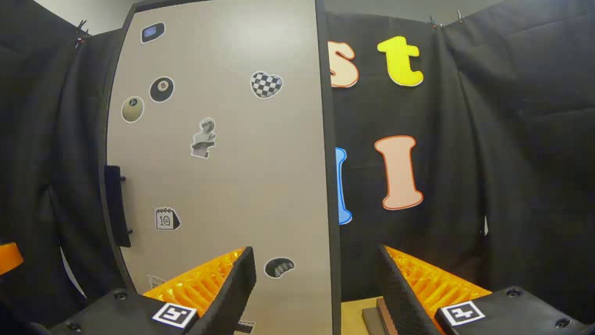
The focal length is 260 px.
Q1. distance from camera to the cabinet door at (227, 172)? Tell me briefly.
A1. I'd estimate 0.363 meters.

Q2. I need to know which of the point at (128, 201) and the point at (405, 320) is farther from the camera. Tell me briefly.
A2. I think the point at (128, 201).

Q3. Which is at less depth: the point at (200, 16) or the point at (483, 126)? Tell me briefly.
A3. Should be the point at (200, 16).

